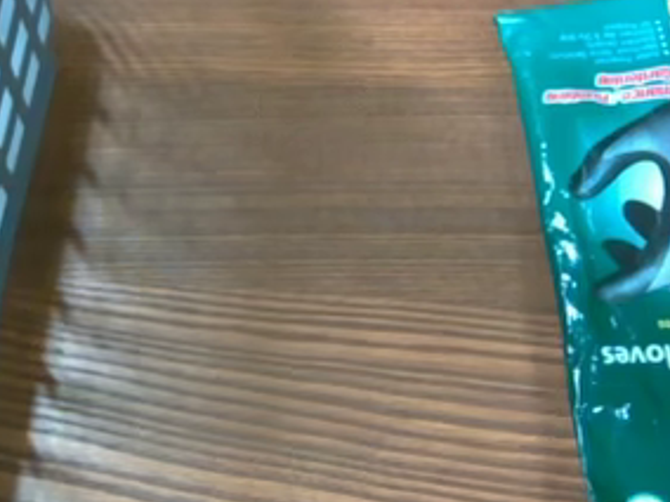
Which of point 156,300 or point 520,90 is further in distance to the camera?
point 520,90

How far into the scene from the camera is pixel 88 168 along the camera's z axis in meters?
0.395

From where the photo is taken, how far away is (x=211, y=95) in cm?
41.2

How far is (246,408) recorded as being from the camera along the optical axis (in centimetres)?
34.6

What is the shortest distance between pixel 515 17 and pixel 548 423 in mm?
206

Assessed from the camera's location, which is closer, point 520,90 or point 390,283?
point 390,283

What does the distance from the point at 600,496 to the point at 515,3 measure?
0.843ft

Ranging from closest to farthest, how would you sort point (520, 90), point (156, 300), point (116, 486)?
point (116, 486)
point (156, 300)
point (520, 90)

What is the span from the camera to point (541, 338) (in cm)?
36.0

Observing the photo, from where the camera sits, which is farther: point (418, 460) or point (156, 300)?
point (156, 300)

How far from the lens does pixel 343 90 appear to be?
0.412m

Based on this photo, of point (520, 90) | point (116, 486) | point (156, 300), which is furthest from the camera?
point (520, 90)

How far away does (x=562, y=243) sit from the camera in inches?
14.25

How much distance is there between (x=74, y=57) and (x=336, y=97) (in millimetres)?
151

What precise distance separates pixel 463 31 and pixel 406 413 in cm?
20.8

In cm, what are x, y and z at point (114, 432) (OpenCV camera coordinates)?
(-10.2, 8.4, 34.1)

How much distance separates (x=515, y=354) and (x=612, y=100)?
0.132m

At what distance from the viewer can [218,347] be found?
357 millimetres

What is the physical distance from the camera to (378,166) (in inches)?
15.52

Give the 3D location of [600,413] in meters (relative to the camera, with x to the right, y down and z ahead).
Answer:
(0.107, 0.067, 0.332)

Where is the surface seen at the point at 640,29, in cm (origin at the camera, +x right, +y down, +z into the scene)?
(14.7, -10.9, 40.5)

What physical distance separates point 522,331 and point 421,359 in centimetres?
4.7

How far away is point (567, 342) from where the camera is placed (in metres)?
0.347
